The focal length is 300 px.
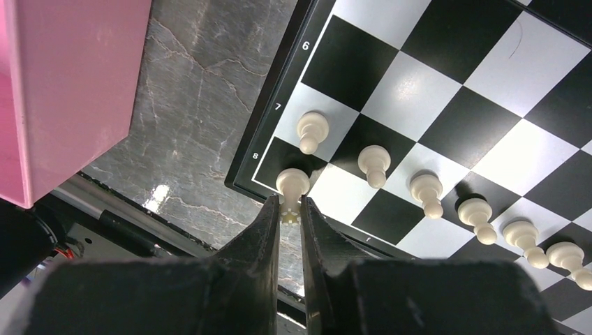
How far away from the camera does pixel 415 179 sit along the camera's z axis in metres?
0.15

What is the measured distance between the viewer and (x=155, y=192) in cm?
21.4

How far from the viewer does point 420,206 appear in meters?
0.17

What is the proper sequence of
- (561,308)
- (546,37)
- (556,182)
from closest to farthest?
1. (546,37)
2. (556,182)
3. (561,308)

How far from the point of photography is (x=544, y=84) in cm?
12.3

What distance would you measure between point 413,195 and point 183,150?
0.455 feet

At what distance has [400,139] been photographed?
14.5 centimetres

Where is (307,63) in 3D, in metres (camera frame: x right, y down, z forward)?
(0.006, -0.047, 0.134)

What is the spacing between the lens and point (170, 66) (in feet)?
0.53

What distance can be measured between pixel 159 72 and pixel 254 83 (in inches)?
2.11

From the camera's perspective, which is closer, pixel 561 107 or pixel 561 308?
pixel 561 107

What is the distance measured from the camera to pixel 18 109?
0.10m

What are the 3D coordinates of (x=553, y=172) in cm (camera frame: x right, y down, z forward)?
(12.3, 0.2, 14.2)

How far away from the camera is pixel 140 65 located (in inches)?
6.46

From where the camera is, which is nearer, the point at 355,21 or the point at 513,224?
the point at 355,21

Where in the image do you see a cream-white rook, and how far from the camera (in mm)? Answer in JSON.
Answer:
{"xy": [292, 183], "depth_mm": 155}

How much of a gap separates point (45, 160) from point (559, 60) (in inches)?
8.30

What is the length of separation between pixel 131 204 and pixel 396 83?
0.21 meters
